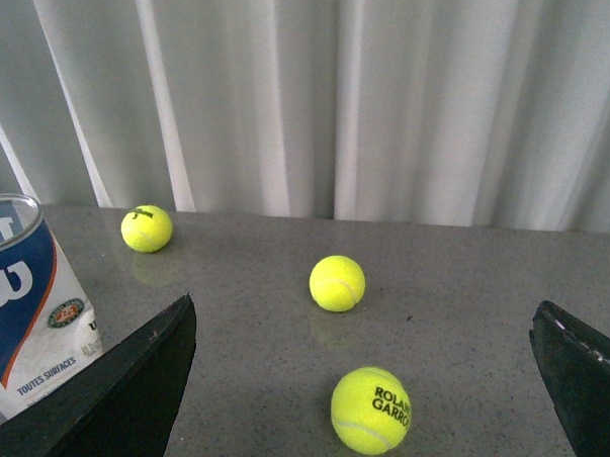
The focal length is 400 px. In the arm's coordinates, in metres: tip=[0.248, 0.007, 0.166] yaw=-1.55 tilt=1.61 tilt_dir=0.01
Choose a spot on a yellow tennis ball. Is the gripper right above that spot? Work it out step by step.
Yellow tennis ball: at (369, 405)
Spot straight below the gripper: below the picture
Error right in the picture ≈ 0.023 m
Error up in the picture ≈ 0.133 m
Picture right, in the arm's axes = (cos(yaw), sin(yaw)) = (cos(-1.55), sin(-1.55)) = (0.021, -1.000)
Picture up, in the arm's axes = (-sin(yaw), cos(yaw)) = (1.000, 0.021)
Move = error right * picture right + error up * picture up = 0.023 * (0.021, -1.000) + 0.133 * (1.000, 0.021) = (0.133, -0.020) m
New position = tip + move = (0.248, 0.007) + (0.133, -0.020) = (0.381, -0.013) m
Length of the move = sqrt(0.133^2 + (-0.020)^2) = 0.134 m
Lined up (within 0.02 m)? 0.134 >= 0.02, so no
